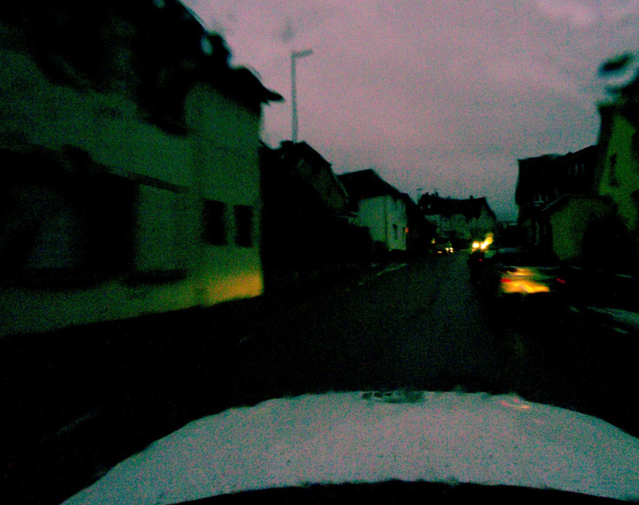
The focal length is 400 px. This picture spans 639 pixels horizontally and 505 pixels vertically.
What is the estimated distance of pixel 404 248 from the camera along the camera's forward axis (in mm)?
38399

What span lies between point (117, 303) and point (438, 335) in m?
5.41

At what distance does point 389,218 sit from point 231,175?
2475cm

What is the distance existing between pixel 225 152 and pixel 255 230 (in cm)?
229

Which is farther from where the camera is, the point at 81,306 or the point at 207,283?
the point at 207,283

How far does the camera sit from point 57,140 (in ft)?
21.2

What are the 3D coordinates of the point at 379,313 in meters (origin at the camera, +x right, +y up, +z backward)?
(1.39, -1.36, -8.84)

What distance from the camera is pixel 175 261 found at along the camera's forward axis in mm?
8651

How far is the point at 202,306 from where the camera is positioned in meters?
9.24

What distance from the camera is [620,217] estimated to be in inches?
573

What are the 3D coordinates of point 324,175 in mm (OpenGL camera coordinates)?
(611, 6312, -33069)

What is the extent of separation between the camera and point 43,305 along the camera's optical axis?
246 inches

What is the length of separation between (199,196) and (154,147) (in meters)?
1.46

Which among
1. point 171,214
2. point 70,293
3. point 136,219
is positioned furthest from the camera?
point 171,214

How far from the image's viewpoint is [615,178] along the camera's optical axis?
17.0 m

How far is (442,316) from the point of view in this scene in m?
8.14

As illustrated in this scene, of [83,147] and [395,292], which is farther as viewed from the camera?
[395,292]

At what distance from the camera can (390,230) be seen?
111ft

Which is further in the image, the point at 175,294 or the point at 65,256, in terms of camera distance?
the point at 175,294

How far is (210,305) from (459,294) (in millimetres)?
7023

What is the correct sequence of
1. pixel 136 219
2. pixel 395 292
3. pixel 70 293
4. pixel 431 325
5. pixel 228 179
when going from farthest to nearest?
1. pixel 395 292
2. pixel 228 179
3. pixel 136 219
4. pixel 431 325
5. pixel 70 293

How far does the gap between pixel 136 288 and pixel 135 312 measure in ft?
1.33

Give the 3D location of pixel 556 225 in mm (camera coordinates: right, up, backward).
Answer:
(14080, 1548, -21456)
